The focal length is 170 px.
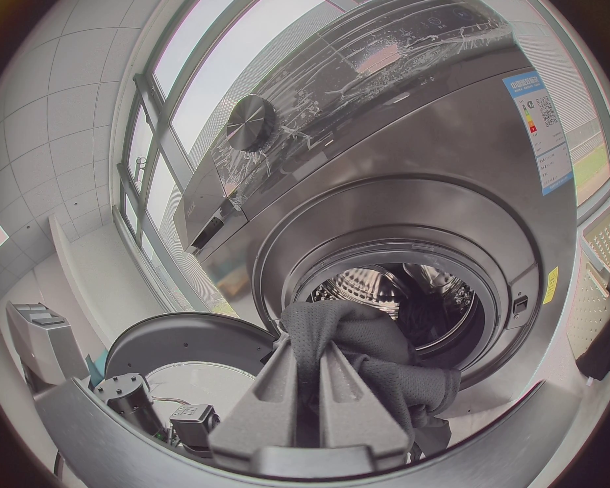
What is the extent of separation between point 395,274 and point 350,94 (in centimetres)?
46.3

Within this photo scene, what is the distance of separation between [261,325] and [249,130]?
330 mm

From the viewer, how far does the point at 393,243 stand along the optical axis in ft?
0.519

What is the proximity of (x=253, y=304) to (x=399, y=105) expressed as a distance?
13.46 inches

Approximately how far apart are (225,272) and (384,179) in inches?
11.11

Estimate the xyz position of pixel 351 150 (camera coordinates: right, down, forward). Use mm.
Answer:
(39, -78, 130)

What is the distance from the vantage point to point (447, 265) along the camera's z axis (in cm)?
14.0

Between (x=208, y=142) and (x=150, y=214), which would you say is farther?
(x=150, y=214)

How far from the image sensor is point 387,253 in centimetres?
16.2

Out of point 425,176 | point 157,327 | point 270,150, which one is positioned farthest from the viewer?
point 157,327

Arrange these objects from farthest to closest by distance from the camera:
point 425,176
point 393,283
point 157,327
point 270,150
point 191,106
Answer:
point 191,106 > point 393,283 > point 157,327 > point 270,150 > point 425,176

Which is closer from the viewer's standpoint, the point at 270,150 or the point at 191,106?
the point at 270,150

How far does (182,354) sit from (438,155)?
41.8 centimetres

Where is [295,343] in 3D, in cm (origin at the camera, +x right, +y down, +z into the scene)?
(-0.4, 4.5, 7.0)

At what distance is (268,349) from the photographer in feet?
0.896

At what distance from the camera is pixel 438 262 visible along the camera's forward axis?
142 millimetres

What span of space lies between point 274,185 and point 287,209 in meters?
0.029

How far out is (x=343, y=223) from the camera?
0.173 m

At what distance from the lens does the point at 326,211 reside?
17.1 cm

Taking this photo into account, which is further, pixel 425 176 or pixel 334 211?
pixel 334 211

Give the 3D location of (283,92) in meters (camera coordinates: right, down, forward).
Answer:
(-0.020, -0.142, 0.126)

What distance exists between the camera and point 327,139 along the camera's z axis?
0.132m

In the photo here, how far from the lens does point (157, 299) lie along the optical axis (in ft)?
7.959
